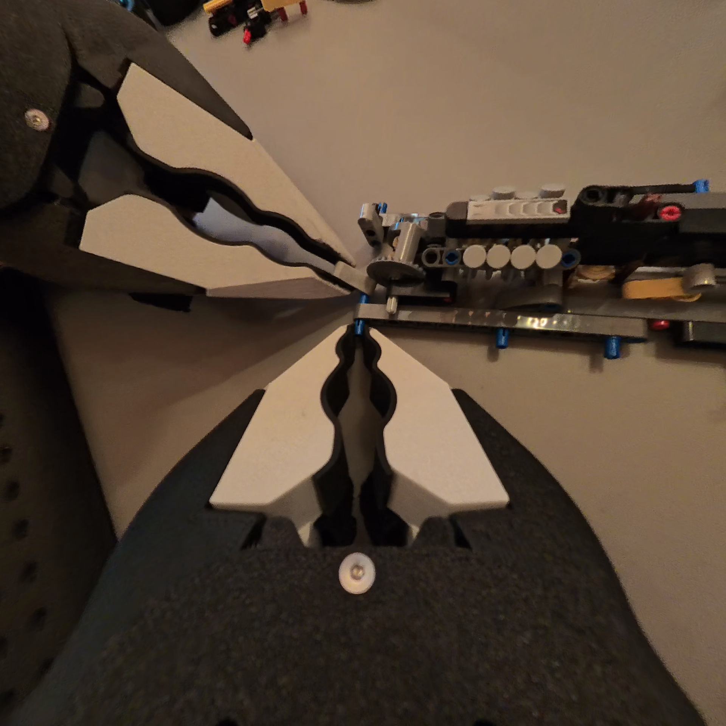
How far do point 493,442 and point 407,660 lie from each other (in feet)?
0.163

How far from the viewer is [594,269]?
0.390ft

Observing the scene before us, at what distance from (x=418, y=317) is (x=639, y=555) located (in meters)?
0.121

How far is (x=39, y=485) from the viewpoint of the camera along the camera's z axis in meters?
0.157

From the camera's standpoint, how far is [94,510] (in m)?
0.160

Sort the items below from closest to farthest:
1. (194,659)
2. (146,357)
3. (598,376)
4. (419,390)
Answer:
1. (194,659)
2. (419,390)
3. (598,376)
4. (146,357)

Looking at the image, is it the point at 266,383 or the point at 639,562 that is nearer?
the point at 639,562

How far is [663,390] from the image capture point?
0.120m

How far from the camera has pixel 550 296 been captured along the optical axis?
0.117 m

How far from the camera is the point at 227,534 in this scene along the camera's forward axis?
0.058 meters

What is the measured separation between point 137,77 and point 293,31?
186 mm

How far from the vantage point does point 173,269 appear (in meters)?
0.115

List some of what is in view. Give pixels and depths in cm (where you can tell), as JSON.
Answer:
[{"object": "long side beam", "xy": [491, 317], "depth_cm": 13.2}, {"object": "blue pin", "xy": [358, 326]}]

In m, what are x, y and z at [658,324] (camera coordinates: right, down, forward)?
(0.114, -0.015, 0.118)

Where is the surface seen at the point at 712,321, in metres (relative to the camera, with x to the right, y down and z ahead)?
(0.129, -0.015, 0.113)

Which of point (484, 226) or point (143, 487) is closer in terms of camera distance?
point (484, 226)

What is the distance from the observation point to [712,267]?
10.4cm
